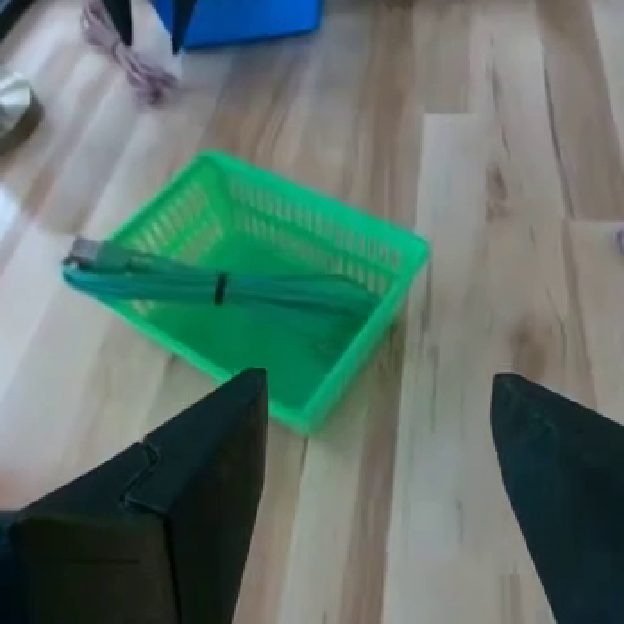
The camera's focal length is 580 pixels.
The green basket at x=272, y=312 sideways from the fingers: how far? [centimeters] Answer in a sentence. Lining my fingers up with the green basket at x=272, y=312 takes a sideways move of 4.0 cm to the left.
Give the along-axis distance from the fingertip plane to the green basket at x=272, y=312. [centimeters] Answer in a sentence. Moving straight along its axis, the tool tip reaches the level of the green basket at x=272, y=312 after 18.9 cm.
